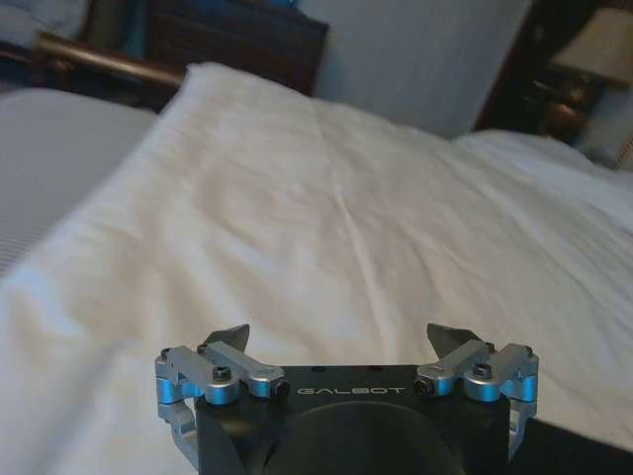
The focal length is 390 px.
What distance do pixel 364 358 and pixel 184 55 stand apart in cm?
276.3

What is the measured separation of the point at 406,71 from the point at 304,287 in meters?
3.335

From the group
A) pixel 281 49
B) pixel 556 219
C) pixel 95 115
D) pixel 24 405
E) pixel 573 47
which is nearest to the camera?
pixel 24 405

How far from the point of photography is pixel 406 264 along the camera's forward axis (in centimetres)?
44.8

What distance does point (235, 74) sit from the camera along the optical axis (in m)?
1.232

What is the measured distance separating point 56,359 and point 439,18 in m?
3.574

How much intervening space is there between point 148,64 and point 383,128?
821 mm

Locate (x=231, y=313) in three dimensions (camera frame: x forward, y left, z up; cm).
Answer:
(30.6, 6.8, -5.5)

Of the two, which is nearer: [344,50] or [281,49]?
[281,49]

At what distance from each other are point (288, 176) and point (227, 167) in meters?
0.089

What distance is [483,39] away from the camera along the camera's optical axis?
319.5cm

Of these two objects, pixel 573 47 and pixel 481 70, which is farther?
pixel 481 70

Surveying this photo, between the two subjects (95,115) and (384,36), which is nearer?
(95,115)

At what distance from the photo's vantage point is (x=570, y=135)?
7.475ft

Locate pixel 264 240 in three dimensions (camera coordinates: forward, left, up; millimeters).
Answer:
(405, 56, 2)

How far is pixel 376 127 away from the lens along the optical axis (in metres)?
1.146

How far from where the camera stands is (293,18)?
8.264ft

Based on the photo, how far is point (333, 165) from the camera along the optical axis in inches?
26.86

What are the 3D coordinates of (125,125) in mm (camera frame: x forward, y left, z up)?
(1090, 543, 331)

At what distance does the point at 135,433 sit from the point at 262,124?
27.53 inches

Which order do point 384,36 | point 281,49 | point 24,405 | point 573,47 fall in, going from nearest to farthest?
point 24,405, point 573,47, point 281,49, point 384,36

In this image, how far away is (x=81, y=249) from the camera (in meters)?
0.320

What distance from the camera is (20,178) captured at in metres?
0.709
